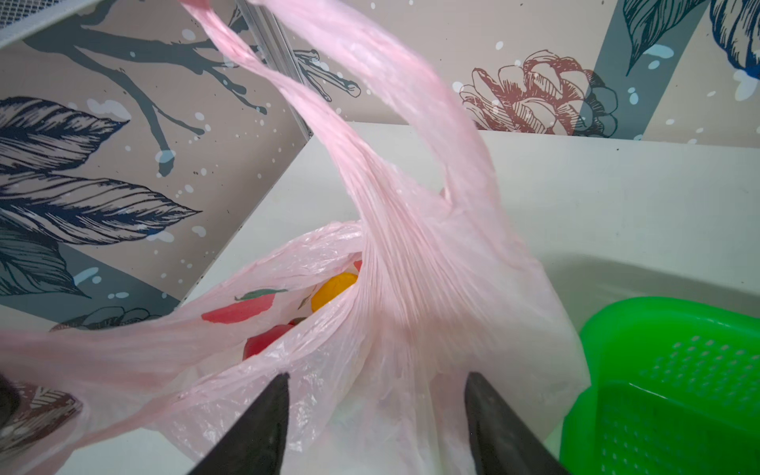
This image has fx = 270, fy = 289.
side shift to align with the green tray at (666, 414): Right: 9.7 inches.
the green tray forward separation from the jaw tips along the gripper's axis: 3.1 inches.
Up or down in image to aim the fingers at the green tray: Down.
